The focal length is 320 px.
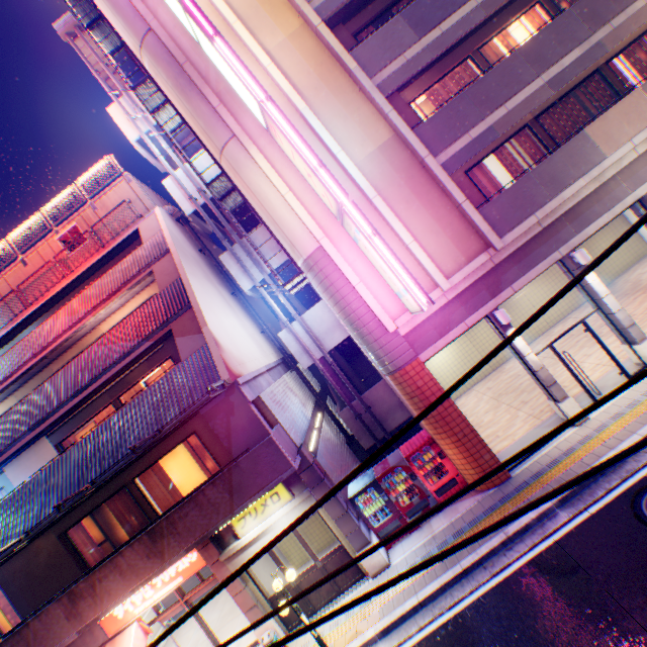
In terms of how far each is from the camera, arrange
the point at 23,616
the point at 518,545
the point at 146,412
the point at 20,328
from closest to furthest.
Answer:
the point at 518,545 → the point at 146,412 → the point at 23,616 → the point at 20,328

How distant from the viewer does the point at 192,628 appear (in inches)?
574

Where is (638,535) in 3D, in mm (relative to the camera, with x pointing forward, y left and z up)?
(6379, -6209, -4176)

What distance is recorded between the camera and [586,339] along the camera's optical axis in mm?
13523

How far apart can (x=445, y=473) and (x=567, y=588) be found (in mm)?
4194

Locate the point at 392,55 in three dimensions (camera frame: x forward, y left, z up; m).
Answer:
(9.94, -2.13, 8.25)

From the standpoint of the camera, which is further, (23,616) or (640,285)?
(640,285)

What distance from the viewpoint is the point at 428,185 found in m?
9.97

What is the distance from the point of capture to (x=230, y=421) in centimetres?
938

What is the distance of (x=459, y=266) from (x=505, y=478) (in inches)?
256

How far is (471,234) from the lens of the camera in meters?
9.88

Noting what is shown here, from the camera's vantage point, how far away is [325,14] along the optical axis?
10070mm

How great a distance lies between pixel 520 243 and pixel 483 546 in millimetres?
8414

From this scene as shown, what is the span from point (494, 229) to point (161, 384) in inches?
448

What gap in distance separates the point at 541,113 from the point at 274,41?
30.4ft

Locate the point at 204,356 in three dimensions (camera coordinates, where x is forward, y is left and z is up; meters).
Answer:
(10.15, 3.73, -1.03)

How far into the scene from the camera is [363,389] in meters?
17.6

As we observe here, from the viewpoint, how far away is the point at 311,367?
22.0m

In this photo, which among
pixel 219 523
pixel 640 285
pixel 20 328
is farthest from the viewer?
pixel 20 328

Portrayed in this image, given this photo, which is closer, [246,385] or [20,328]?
[246,385]

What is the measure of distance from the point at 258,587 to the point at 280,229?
11.4 metres

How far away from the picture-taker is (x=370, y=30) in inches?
460

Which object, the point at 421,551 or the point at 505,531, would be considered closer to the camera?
the point at 505,531
